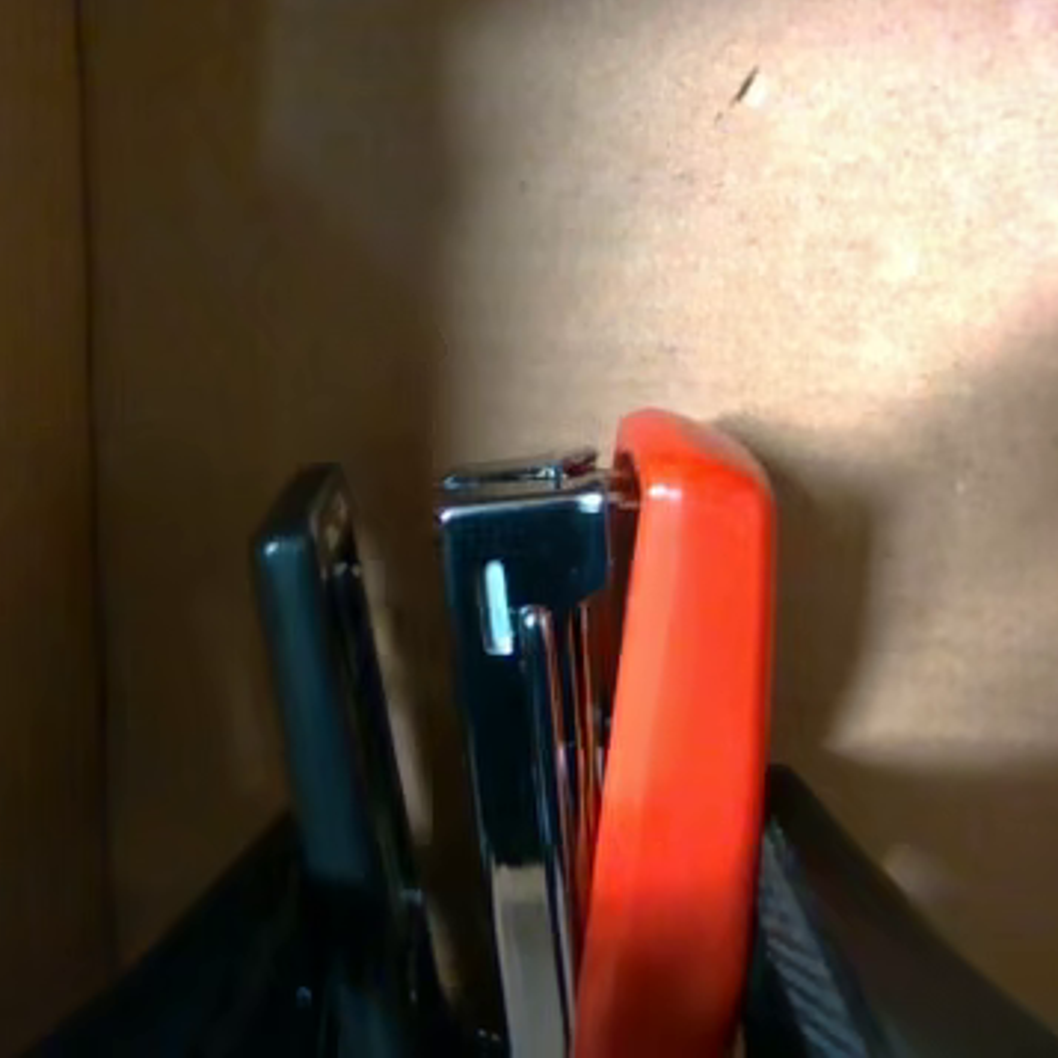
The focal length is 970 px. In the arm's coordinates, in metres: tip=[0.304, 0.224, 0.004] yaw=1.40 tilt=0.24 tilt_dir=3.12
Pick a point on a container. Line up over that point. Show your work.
Container: at (1003, 345)
Where the gripper would land: (516, 872)
Gap right in the image ~ 0.049 m
Gap up in the image ~ 0.051 m
Image right, in the arm's axes = (cos(yaw), sin(yaw)) = (cos(1.40), sin(1.40)) = (0.170, 0.985)
Image up, in the arm's axes = (-sin(yaw), cos(yaw)) = (-0.985, 0.170)
Move = gap right * image right + gap up * image up = 0.049 * (0.170, 0.985) + 0.051 * (-0.985, 0.170) = (-0.042, 0.057) m
New position = tip + move = (0.304, 0.224) + (-0.042, 0.057) = (0.262, 0.281) m
Length of the move = sqrt((-0.042)**2 + 0.057**2) = 0.071 m
Lined up before moving (within 0.02 m)? 0.071 >= 0.02, so no
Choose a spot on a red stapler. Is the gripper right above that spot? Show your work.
Red stapler: at (674, 730)
Where the gripper would land: (516, 872)
Gap right in the image ~ 0.014 m
Gap up in the image ~ 0.022 m
Image right, in the arm's axes = (cos(yaw), sin(yaw)) = (cos(1.40), sin(1.40)) = (0.170, 0.985)
Image up, in the arm's axes = (-sin(yaw), cos(yaw)) = (-0.985, 0.170)
Move = gap right * image right + gap up * image up = 0.014 * (0.170, 0.985) + 0.022 * (-0.985, 0.170) = (-0.019, 0.018) m
New position = tip + move = (0.304, 0.224) + (-0.019, 0.018) = (0.285, 0.242) m
Length of the move = sqrt((-0.019)**2 + 0.018**2) = 0.026 m
Lined up (within 0.02 m)? 0.026 >= 0.02, so no
